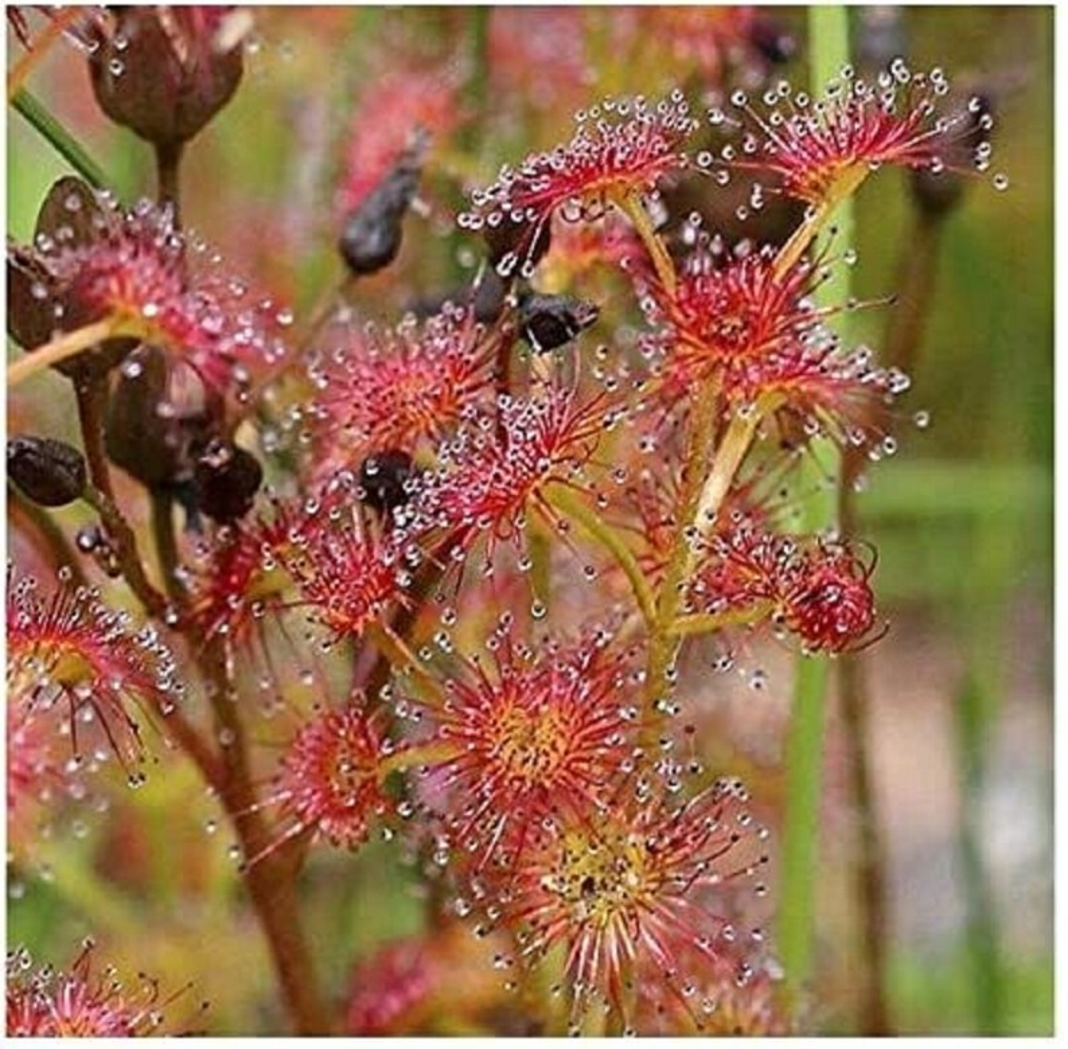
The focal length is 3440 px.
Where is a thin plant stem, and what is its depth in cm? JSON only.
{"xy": [810, 671], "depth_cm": 11.2}
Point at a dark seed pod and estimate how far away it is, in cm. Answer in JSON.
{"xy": [167, 69], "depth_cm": 10.1}
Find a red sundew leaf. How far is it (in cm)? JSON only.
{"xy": [632, 890], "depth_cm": 9.1}
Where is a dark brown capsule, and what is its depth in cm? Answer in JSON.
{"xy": [381, 217], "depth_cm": 10.8}
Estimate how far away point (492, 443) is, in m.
0.091
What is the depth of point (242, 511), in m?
0.098
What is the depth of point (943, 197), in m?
0.132
